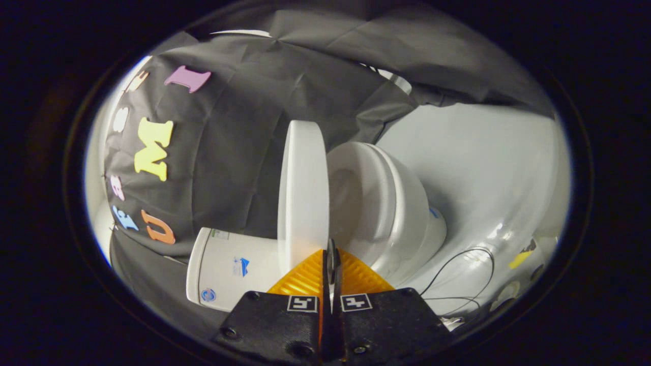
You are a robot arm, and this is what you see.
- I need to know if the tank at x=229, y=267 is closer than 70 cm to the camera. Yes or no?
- Yes.
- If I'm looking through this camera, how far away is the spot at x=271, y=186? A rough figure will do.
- 102 cm.
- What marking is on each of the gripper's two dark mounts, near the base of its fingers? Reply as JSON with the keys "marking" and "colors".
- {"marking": "square fiducial tag", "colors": ["black", "white"]}
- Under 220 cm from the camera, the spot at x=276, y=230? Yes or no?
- Yes.
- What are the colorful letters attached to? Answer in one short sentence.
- The colorful letters are on the black sheet.
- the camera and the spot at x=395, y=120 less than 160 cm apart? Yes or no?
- Yes.
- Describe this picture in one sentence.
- A fisheye view shows a gripper with orange-yellow fingers in front of a white toilet with its lid raised, with a black sheet bearing colorful letters behind it.
